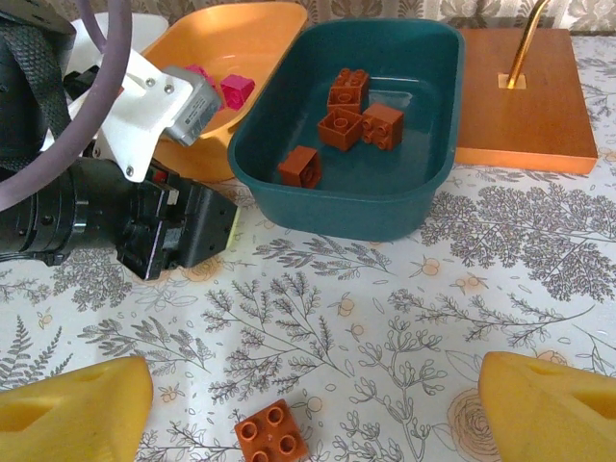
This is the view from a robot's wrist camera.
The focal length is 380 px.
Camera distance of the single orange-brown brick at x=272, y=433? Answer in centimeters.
20.4
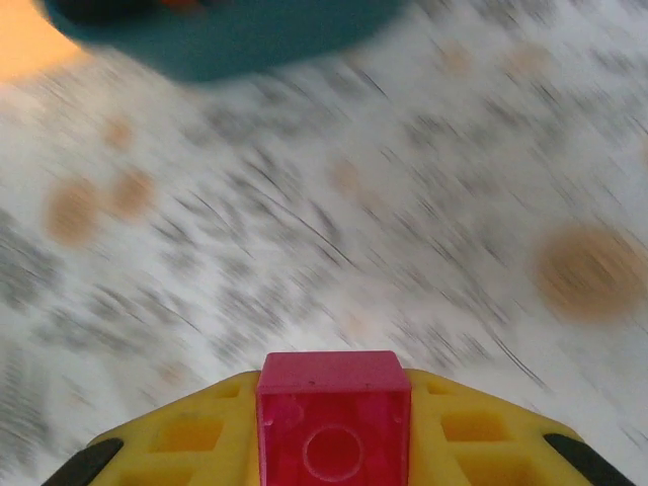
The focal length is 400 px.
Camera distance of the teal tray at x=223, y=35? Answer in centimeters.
14.8
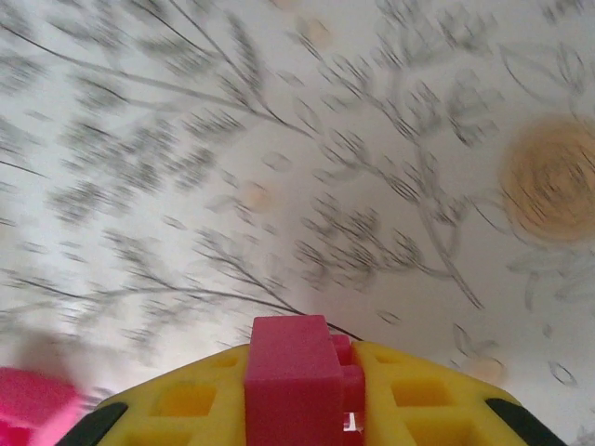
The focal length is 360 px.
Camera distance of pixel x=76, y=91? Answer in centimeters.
11.9
